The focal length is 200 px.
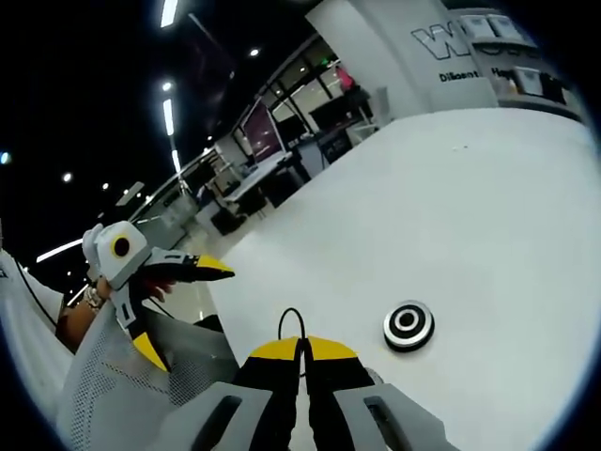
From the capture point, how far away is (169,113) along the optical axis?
208.4cm

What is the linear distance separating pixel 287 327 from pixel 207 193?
12.666 ft

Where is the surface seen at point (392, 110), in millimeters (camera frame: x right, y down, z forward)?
(934, -1333, 1603)

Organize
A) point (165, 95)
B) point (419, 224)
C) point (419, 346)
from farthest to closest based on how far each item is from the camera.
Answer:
point (165, 95) > point (419, 224) > point (419, 346)

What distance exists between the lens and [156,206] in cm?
408.3

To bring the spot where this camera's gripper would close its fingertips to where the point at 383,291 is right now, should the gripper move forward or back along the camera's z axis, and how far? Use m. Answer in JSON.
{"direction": "forward", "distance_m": 0.065}

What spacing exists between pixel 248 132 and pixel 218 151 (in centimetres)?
462.3

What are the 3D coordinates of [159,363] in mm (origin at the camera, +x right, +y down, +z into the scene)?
(-127, 110, 114)

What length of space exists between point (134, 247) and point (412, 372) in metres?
0.324

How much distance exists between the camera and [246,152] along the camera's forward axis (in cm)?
465.6

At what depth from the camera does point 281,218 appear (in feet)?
1.685

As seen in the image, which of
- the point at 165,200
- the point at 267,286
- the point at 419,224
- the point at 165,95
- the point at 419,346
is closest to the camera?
the point at 419,346

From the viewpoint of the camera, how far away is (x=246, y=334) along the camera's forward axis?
242mm

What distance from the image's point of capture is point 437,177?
0.290m

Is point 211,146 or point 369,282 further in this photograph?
point 211,146

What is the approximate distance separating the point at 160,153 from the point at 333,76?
3878mm

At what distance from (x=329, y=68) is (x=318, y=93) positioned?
581mm

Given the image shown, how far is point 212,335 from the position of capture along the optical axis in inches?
10.37

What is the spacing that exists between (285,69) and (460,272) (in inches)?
171.47

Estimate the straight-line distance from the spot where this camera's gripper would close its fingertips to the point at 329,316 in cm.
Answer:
8.5

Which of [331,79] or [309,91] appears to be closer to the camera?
[331,79]

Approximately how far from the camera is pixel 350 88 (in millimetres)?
1794

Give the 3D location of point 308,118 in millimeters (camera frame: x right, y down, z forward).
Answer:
(104, -2412, 3499)

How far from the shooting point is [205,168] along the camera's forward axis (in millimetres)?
3087

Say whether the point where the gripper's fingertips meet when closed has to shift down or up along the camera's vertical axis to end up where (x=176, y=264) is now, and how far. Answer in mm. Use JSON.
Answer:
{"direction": "up", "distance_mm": 30}

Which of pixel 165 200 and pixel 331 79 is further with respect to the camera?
pixel 165 200

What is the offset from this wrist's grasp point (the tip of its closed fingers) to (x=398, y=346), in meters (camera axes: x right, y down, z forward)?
(0.071, 0.024, 0.002)
